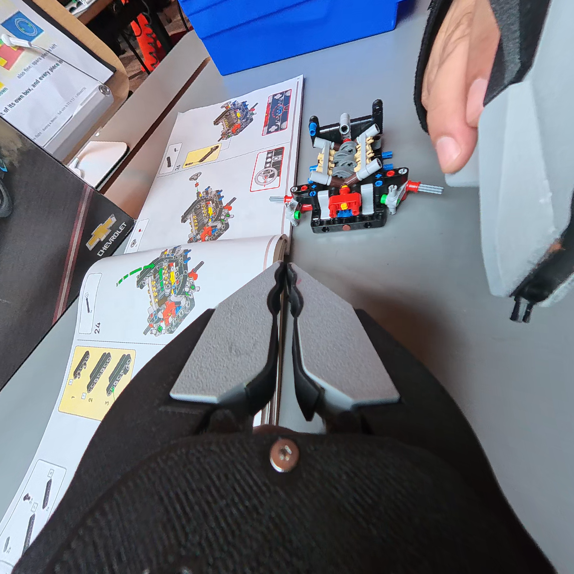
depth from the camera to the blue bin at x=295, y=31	32.2 cm
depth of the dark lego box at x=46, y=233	23.1 cm
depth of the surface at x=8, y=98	27.1 cm
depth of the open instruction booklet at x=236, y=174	26.4 cm
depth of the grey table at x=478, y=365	13.1 cm
